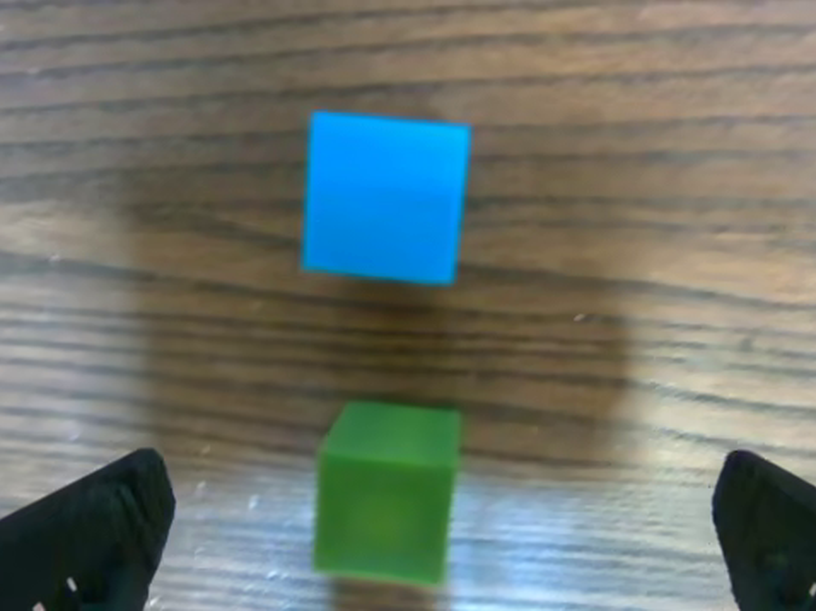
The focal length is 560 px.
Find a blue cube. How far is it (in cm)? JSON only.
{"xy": [386, 161], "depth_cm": 9.3}
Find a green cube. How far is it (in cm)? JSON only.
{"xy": [390, 451], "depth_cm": 10.6}
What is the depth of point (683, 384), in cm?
12.3
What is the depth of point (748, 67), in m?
0.111
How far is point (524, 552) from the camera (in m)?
0.132
